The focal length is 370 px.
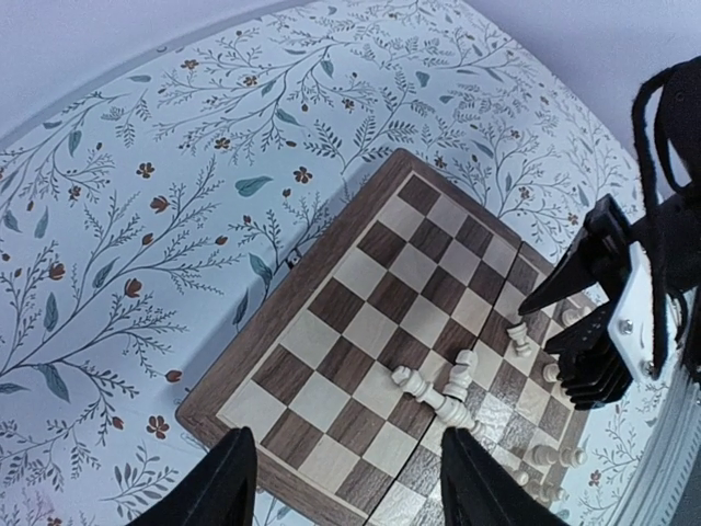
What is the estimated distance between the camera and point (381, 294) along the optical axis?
0.269 meters

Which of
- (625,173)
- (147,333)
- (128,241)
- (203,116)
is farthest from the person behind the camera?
(625,173)

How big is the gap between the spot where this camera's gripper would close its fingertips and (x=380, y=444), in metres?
0.154

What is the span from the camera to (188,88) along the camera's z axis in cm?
33.4

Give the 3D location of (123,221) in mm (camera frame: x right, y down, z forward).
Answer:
(-184, -29, 269)

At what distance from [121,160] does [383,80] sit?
11.51 inches

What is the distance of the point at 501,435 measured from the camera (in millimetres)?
246

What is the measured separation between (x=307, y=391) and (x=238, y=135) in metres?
0.233

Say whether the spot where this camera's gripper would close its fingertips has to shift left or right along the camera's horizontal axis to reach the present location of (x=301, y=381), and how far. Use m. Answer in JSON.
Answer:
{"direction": "left", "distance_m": 0.030}

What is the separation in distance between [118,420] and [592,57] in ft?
2.592

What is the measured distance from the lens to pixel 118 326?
239 mm

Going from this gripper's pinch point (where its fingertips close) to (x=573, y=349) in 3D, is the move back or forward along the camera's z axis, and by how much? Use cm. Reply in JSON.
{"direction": "forward", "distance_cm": 5.5}

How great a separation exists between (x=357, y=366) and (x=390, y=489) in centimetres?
8.9

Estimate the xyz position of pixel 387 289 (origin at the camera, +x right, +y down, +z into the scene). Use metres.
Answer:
(0.029, 0.024, 0.271)

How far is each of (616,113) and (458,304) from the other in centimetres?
52.7

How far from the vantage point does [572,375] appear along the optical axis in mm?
142

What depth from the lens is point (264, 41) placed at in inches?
15.06

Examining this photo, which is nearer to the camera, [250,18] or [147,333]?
[147,333]

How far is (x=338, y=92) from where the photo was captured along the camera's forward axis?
371 millimetres

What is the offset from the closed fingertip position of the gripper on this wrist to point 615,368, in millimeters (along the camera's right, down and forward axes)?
(119, -2, 39)

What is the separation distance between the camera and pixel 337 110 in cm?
36.1

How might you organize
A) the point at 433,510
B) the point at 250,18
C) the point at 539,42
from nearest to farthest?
the point at 433,510
the point at 250,18
the point at 539,42

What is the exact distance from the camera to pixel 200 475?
0.220 feet

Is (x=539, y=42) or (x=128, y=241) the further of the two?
(x=539, y=42)

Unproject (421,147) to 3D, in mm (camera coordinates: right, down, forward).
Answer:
(75, -113, 366)

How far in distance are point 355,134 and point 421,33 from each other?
0.242m

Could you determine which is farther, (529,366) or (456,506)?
(529,366)
